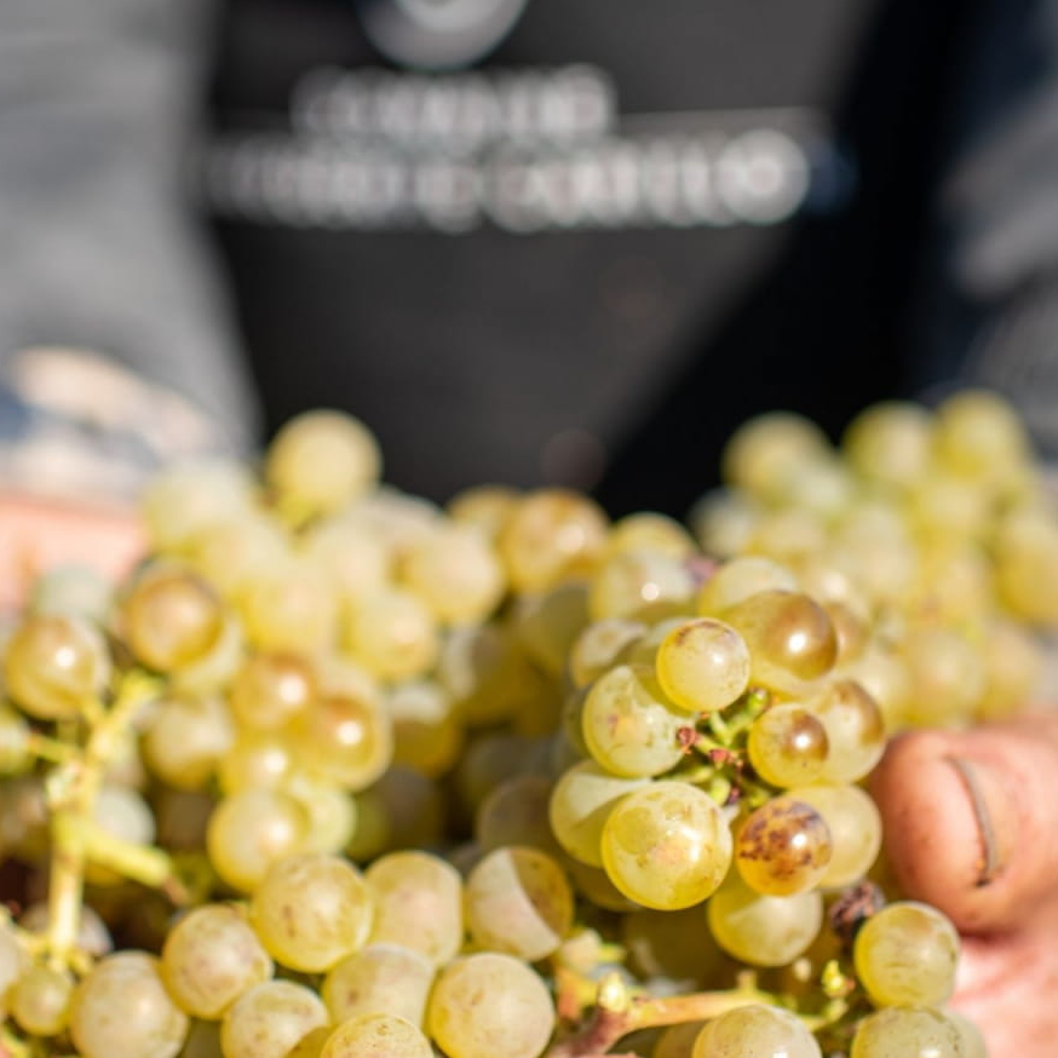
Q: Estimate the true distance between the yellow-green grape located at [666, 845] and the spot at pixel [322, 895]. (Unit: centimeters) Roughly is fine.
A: Roughly 4 centimetres
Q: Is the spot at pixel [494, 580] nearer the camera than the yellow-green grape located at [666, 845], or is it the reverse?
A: The yellow-green grape located at [666, 845]
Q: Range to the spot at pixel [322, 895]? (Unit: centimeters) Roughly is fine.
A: Roughly 23 centimetres
